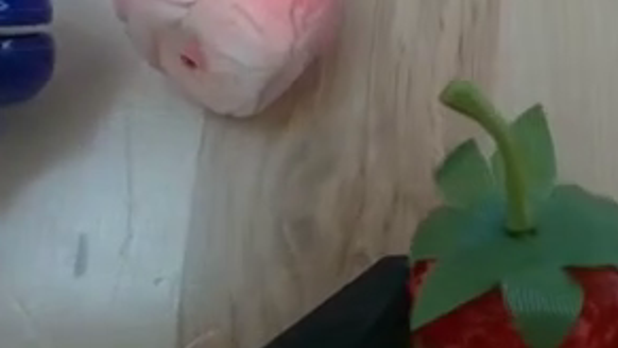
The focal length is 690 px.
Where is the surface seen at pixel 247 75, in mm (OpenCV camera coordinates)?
(-8, -13, 96)

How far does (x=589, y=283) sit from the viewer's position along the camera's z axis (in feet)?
0.267

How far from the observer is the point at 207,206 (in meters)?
0.112

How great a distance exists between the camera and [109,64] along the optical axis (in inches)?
4.54

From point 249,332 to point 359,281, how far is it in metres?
0.023

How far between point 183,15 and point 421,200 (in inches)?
1.80

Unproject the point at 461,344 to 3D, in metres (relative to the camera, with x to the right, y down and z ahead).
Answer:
(0.019, 0.022, 0.086)

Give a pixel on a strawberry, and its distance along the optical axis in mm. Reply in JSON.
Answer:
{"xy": [521, 332], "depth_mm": 81}

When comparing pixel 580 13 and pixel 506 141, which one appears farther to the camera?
pixel 580 13

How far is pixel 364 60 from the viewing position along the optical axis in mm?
114

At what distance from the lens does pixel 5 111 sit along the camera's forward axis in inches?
4.52

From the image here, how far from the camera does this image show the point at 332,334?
0.258ft

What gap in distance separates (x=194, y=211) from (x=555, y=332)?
5.8cm

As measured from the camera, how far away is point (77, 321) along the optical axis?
11.1cm

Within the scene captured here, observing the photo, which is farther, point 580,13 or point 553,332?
point 580,13

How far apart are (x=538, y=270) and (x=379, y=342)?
0.071 ft

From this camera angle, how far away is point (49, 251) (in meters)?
0.112
